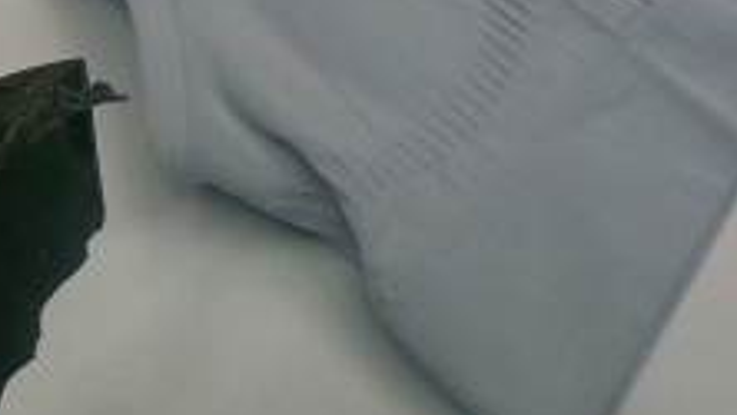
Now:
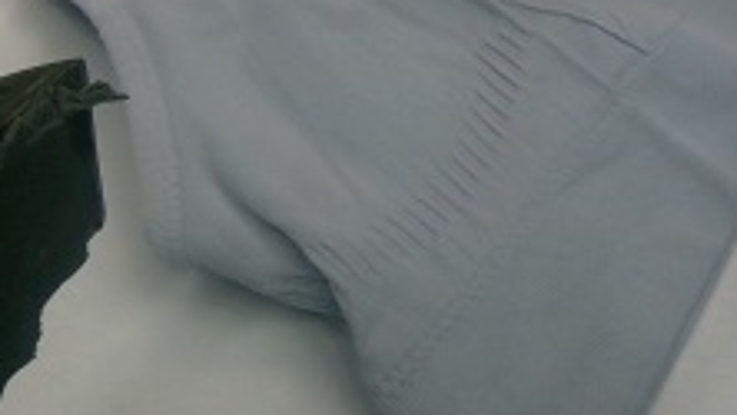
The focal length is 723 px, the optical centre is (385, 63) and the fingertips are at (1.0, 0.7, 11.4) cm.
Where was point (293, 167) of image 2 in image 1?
[302, 89]
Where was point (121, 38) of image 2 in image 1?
out of view
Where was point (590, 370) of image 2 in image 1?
[598, 294]
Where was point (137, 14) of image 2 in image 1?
out of view
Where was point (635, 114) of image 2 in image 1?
[642, 60]
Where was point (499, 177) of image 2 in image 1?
[508, 111]
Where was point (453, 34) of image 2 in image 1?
out of view
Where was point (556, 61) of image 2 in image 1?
[563, 7]
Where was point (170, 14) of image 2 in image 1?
out of view
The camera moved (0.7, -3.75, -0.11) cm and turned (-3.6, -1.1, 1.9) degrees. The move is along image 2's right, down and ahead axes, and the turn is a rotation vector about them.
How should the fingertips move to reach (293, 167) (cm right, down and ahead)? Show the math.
Match in image 1: (302, 89)
Lens distortion: small
Corrected for the turn = (302, 89) rotated by (3.6, 1.1, -1.9) degrees = (316, 46)
Shift in y = 46 - 167 = -121 px
Pixels from centre = 46 - 63 = -17 px
Depth = (focal length × move down - pixels from centre × move ahead) / shift = (723 × (-3.75) - (-17) × (-0.11)) / (-121) = (-2711.25 - 1.87) / (-121) = -2713.12 / (-121) = 22.4 cm
Right of the camera = (x - centre x) × depth / focal length = (293 - 385) × 22.4 / 723 = -2.9 cm
Down from the camera = (y - centre y) × depth / focal length = (167 - 63) × 22.4 / 723 = 3.2 cm
Offset = (right, down, depth) - fingertips = (-2.9, 3.2, 22.4) - (1.0, 0.7, 11.4) = (-3.9, 2.5, 11.0) cm
If I closed now, would that point be between the fingertips? no
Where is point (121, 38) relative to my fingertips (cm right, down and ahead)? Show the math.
Match in image 1: out of view, so can't triangulate
Depth by eye ≈ 24.8 cm
Right of the camera = (x - centre x) × depth / focal length = (121 - 385) × 24.8 / 723 = -9.1 cm
Down from the camera = (y - centre y) × depth / focal length = (38 - 63) × 24.8 / 723 = -0.9 cm
Offset = (right, down, depth) - fingertips = (-9.1, -0.9, 24.8) - (1.0, 0.7, 11.4) = (-10.1, -1.6, 13.4) cm
If I closed now, would that point be between the fingertips? no
